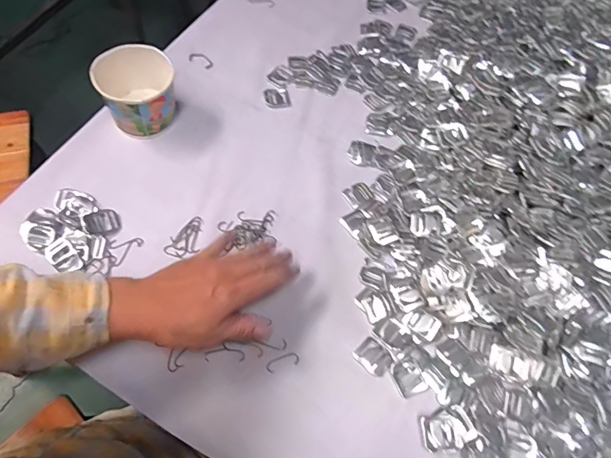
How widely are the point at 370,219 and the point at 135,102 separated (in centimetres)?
30.5

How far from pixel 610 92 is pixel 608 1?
0.311 metres

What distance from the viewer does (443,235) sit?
0.500 meters

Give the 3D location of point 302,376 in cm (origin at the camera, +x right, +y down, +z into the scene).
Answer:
(-0.3, 14.9, 43.1)

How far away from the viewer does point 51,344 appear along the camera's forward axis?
1.034 feet

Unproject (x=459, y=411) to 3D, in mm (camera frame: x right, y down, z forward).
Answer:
(149, 178, 425)

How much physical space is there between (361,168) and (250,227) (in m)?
0.167

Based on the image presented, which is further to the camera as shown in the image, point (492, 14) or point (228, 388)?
point (492, 14)

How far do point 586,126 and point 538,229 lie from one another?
17.9cm

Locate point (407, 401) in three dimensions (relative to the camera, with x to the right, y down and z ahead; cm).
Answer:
(10.1, 17.2, 43.2)

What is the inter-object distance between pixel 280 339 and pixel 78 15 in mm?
1808

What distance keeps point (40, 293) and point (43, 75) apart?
71.81 inches

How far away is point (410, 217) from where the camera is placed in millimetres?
507

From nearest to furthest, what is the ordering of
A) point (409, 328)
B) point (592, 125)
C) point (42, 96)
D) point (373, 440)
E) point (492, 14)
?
1. point (373, 440)
2. point (409, 328)
3. point (592, 125)
4. point (492, 14)
5. point (42, 96)

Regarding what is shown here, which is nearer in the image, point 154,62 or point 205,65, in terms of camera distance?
point 154,62

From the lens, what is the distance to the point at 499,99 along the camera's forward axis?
0.586 meters

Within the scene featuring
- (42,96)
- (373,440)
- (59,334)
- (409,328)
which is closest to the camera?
(59,334)

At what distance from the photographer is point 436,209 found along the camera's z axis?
0.513 meters

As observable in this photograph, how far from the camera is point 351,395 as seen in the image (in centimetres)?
43.0

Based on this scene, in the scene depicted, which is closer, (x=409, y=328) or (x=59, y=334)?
(x=59, y=334)

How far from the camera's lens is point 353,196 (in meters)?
0.537

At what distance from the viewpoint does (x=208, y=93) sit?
581 millimetres

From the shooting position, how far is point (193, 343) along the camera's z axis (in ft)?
1.175
